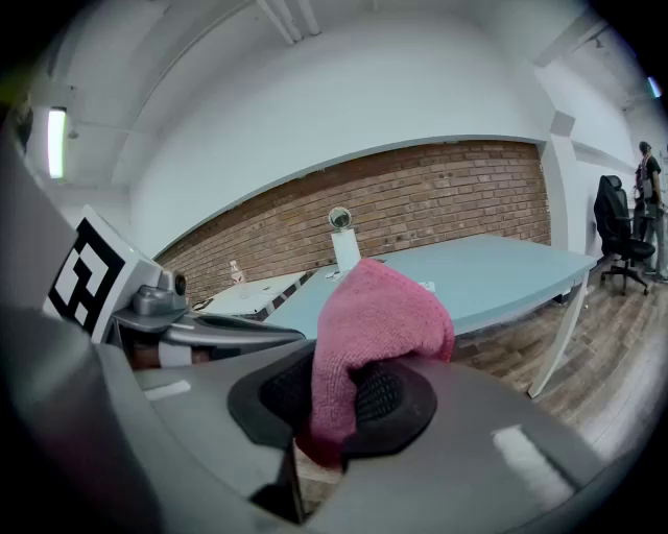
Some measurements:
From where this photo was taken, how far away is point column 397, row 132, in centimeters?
74.3 cm.

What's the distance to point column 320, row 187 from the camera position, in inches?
40.6 in.

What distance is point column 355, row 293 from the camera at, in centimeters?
10.1 cm.

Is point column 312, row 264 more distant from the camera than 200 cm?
Nope.

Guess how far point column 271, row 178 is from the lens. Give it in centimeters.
94.8 cm.

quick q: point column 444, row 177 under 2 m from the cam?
Yep.

